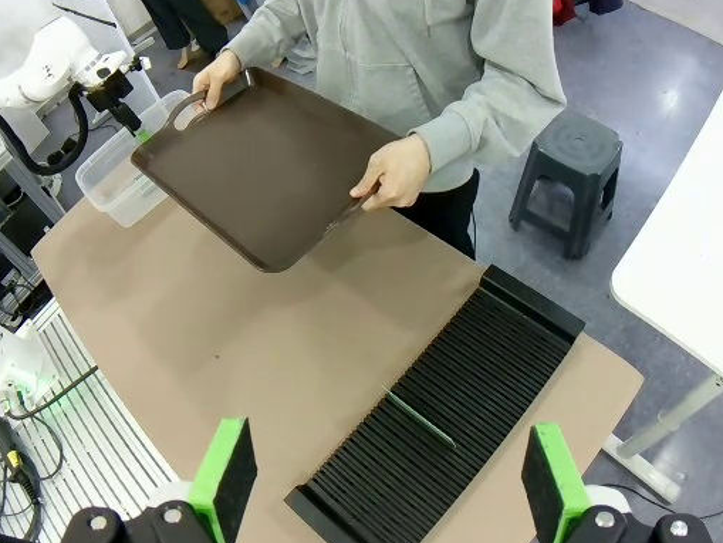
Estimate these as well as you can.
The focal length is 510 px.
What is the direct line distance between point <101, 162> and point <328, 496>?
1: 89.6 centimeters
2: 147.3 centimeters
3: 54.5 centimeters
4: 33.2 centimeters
1
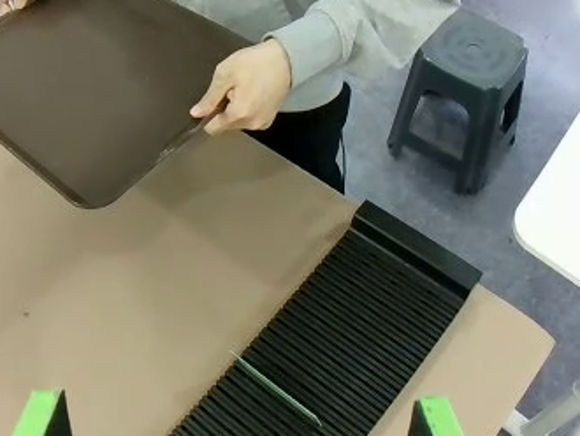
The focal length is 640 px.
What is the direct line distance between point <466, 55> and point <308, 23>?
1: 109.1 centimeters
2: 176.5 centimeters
1
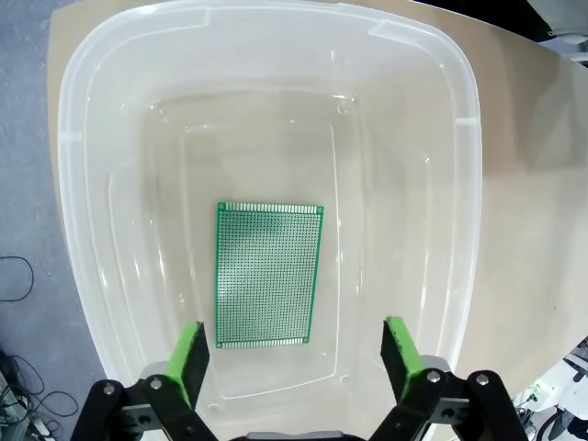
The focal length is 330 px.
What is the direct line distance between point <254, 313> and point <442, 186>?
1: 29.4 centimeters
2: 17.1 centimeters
2
